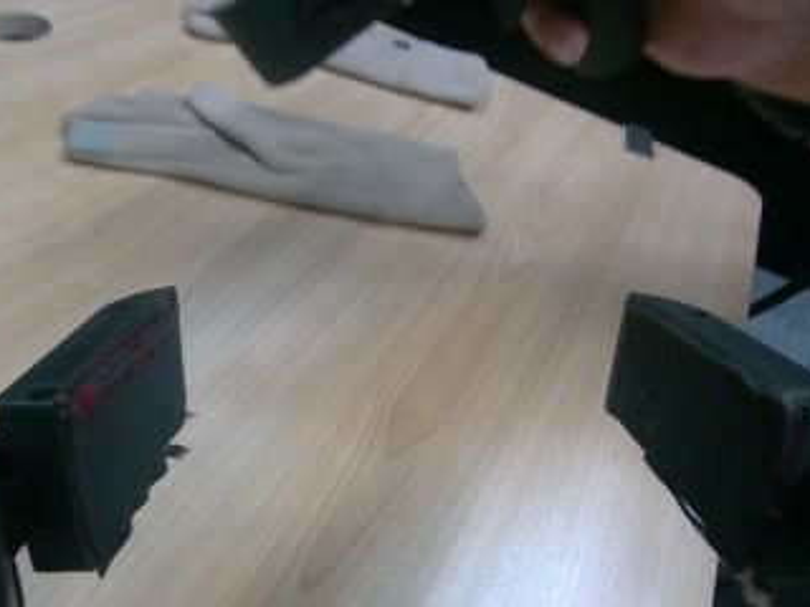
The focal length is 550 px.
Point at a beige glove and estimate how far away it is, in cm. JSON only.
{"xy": [375, 175], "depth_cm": 32.8}
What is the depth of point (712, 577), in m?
0.205
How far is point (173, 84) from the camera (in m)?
0.377
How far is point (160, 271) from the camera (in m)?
0.261
